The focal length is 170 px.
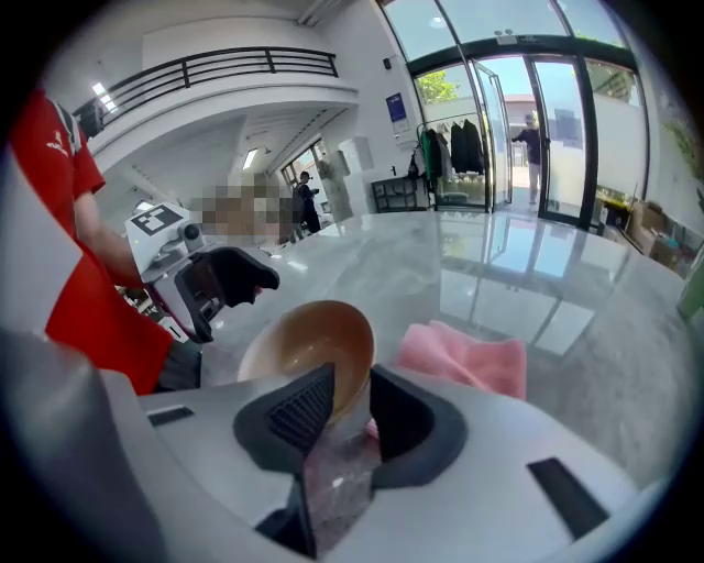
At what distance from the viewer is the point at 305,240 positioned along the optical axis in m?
0.610

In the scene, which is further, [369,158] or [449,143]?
[369,158]

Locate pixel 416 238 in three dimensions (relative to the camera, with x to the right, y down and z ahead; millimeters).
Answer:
(143, -103, 362)

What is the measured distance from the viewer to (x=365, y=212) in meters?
3.198

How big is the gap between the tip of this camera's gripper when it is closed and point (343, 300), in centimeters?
14.9

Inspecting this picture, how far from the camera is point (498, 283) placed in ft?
0.619

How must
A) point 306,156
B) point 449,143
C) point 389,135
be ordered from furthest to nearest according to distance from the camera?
point 306,156
point 389,135
point 449,143

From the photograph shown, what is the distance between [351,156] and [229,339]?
359.2 centimetres

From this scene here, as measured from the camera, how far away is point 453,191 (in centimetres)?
256.5

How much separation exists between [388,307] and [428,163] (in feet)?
9.155

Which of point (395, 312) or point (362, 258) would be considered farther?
point (362, 258)

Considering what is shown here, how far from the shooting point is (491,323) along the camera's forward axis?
0.486 ft

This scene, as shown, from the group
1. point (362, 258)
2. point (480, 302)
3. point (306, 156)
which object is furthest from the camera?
point (306, 156)

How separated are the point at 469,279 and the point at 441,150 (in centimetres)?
277.9

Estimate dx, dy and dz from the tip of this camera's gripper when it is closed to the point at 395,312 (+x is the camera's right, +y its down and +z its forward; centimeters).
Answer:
(5.9, -1.5, 9.7)

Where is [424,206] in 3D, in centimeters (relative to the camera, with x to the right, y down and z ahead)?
(126.0, -139.1, 272.0)

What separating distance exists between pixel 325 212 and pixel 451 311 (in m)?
5.605

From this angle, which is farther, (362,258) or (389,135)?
(389,135)

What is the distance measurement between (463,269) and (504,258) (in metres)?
0.086

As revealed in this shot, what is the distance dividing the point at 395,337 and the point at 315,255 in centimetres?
34.0

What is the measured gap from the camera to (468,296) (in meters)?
0.190

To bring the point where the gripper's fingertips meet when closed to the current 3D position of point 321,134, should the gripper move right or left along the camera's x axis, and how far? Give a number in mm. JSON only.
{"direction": "left", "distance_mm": 780}

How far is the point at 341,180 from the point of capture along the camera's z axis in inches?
126.57

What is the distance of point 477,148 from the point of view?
162.3 cm

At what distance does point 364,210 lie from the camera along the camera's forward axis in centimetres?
318.1

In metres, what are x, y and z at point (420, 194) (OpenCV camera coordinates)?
(1.169, -1.569, 2.610)
